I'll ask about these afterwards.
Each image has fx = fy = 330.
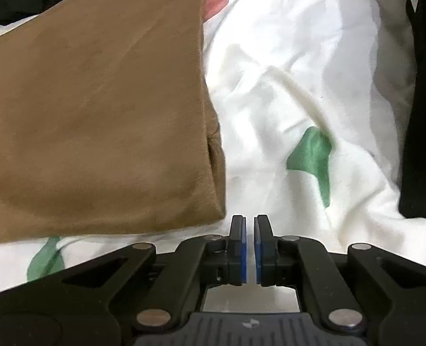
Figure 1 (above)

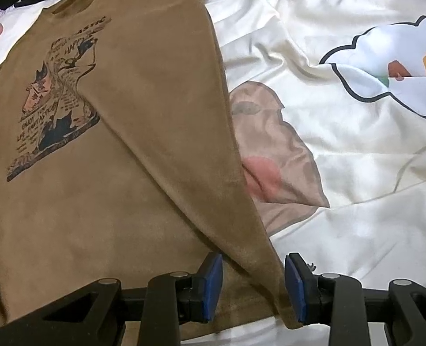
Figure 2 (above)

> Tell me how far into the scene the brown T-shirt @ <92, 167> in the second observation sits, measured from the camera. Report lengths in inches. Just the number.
13.6
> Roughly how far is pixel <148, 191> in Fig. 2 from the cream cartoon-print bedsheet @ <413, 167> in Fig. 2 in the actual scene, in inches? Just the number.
8.7
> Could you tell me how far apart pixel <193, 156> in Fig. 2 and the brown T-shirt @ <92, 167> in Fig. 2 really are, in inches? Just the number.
5.4
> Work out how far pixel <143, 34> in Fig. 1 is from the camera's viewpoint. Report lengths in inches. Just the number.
11.5
